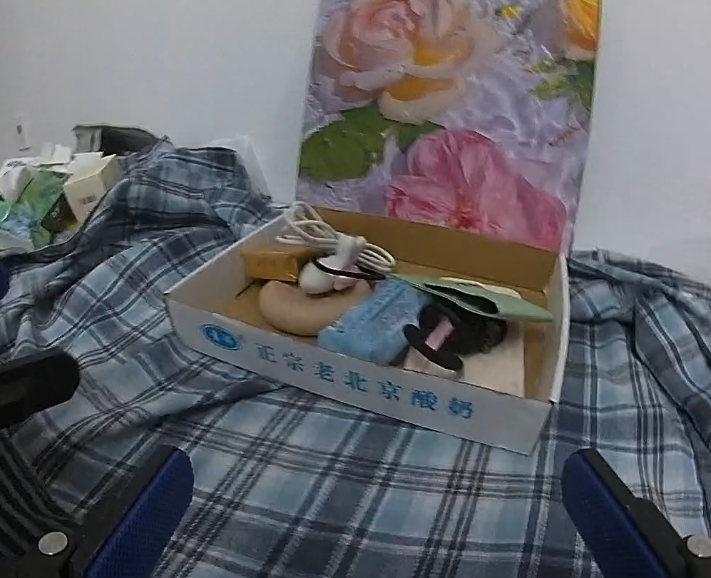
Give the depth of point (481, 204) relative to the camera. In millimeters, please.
~384mm
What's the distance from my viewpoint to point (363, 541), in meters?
~0.161m
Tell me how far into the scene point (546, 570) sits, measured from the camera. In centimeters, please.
~14.0cm
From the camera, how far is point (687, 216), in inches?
~14.0in
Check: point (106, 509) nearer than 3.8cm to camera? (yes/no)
No
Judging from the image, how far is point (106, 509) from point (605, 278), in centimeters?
~35.6cm
